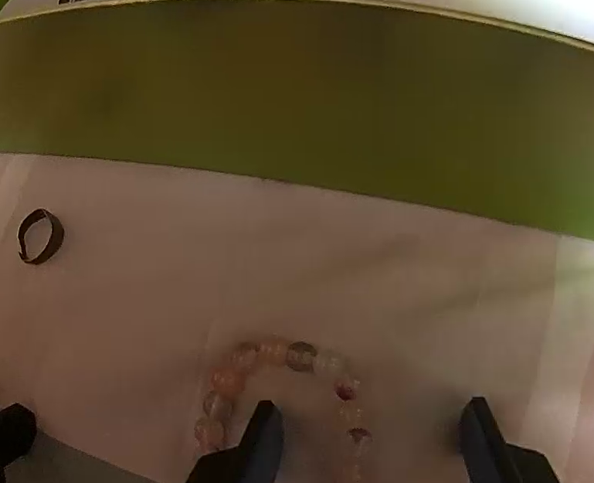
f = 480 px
If you measured straight from the spot at x=537, y=278 to the spot at x=550, y=408 with a ruler, what would you get in centimetres? Answer in JSON.
=> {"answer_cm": 3.8}
Q: distance between the spot at x=44, y=461 and the spot at x=584, y=24 in centimetres? Answer in JSON.
=> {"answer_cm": 26.5}
By how much does the camera's distance to the spot at x=584, y=24 exceed its distance to the spot at x=161, y=407 in centimetres? Answer in JSON.
=> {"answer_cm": 3.8}
For this image, determine the depth of the spot at x=327, y=80. [centimetres] Answer in JSON.
=> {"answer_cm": 10.0}
From where this photo was taken, how far away is the spot at x=44, y=461 in centimetres? Answer in JSON.
=> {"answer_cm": 12.5}
Tell me the distance from the camera to the spot at x=537, y=278. [centimetres] Answer in JSON.
=> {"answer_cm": 12.5}
